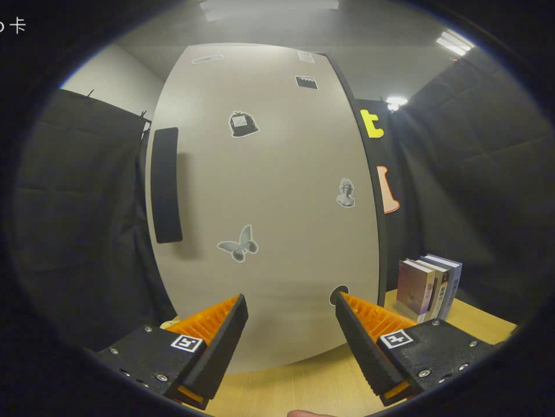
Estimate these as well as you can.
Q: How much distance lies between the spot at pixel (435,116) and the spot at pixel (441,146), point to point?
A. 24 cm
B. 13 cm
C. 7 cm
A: A
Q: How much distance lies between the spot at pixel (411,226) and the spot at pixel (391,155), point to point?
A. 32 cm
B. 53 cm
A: B
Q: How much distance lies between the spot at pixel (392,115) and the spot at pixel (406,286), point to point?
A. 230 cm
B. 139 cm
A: B
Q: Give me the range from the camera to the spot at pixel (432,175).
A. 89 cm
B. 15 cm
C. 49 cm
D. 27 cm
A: A
